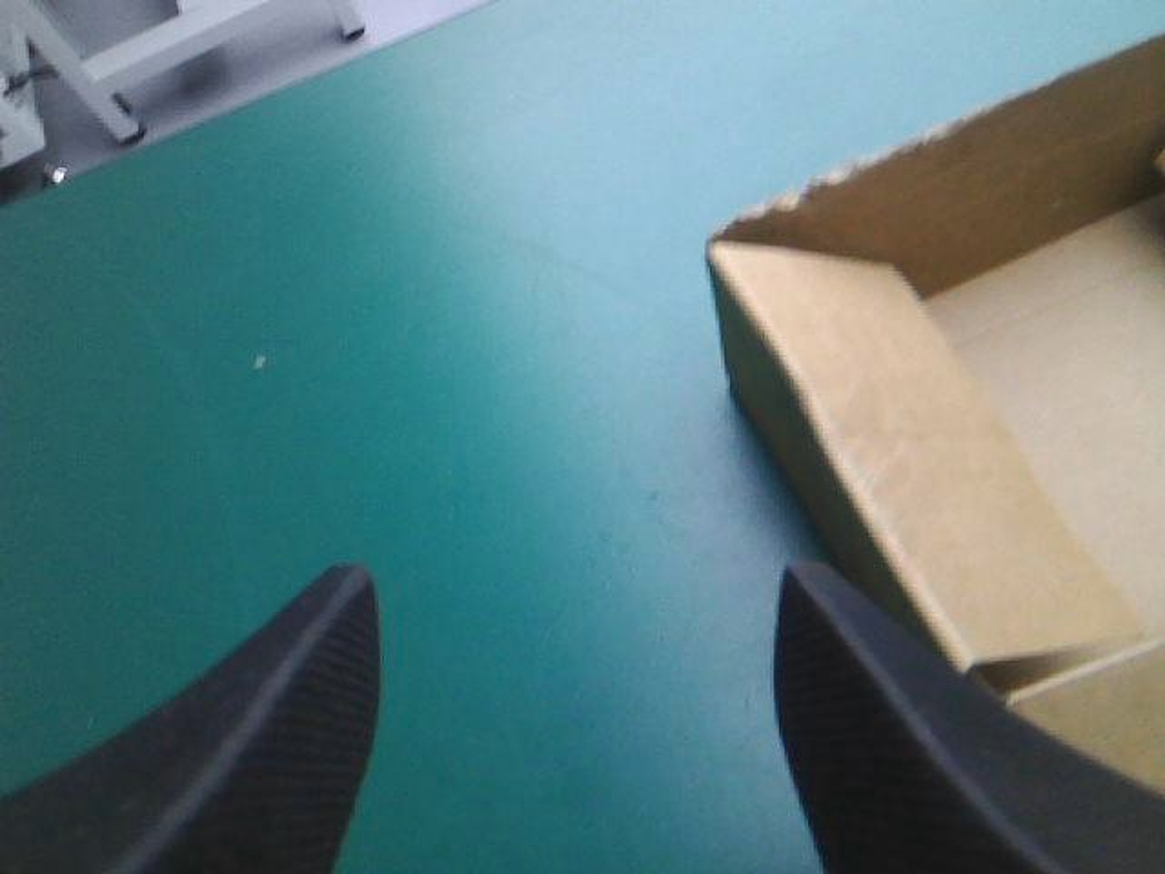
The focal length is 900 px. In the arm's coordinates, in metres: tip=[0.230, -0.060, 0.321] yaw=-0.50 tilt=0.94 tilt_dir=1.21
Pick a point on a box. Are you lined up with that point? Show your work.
Box: at (940, 314)
Where the gripper would land if lowered vertically: (719, 845)
Gap right in the picture ~ 0.128 m
Gap up in the picture ~ 0.220 m
Picture right, in the arm's axes = (cos(yaw), sin(yaw)) = (cos(-0.50), sin(-0.50)) = (0.878, -0.479)
Picture up, in the arm's axes = (-sin(yaw), cos(yaw)) = (0.479, 0.878)
Move = gap right * picture right + gap up * picture up = 0.128 * (0.878, -0.479) + 0.220 * (0.479, 0.878) = (0.218, 0.132) m
Goal = tip + move = (0.230, -0.060) + (0.218, 0.132) = (0.448, 0.072) m
Distance to move = sqrt(0.218**2 + 0.132**2) = 0.255 m
Lined up (within 0.02 m)? 0.255 >= 0.02, so no
